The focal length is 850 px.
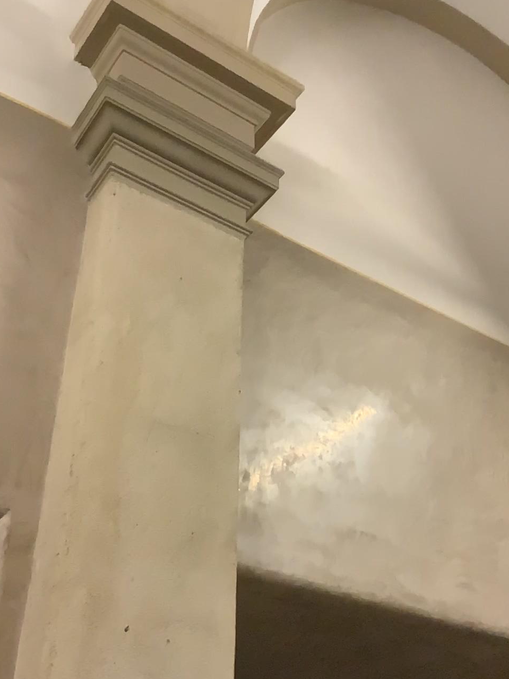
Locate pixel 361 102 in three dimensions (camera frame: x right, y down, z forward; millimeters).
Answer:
(561, -1236, 4490)

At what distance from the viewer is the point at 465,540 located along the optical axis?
10.9ft

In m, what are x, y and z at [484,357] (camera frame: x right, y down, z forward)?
(1.09, 0.08, 4.01)

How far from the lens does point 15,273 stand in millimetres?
2666

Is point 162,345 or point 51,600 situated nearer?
point 51,600

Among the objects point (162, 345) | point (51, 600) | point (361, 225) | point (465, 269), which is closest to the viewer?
point (51, 600)

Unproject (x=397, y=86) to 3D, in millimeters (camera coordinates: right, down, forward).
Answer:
(802, -1415, 4820)

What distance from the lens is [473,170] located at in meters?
4.83

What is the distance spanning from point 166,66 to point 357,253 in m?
1.16

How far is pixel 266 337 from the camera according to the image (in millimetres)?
3208

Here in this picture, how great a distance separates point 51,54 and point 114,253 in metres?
1.02

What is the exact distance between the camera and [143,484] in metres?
2.34

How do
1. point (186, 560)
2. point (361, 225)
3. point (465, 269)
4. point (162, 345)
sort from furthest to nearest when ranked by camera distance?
1. point (465, 269)
2. point (361, 225)
3. point (162, 345)
4. point (186, 560)

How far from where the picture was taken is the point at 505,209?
4839mm

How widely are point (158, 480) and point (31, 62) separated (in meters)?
1.69

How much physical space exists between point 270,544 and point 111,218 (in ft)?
3.88

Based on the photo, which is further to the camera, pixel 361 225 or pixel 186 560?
pixel 361 225

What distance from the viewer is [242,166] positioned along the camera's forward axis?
126 inches

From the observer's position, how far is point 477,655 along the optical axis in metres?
3.23

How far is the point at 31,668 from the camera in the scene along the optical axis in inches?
80.0

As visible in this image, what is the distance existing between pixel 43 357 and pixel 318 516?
1.08 meters

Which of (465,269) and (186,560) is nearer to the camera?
(186,560)

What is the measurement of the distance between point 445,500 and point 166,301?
56.4 inches
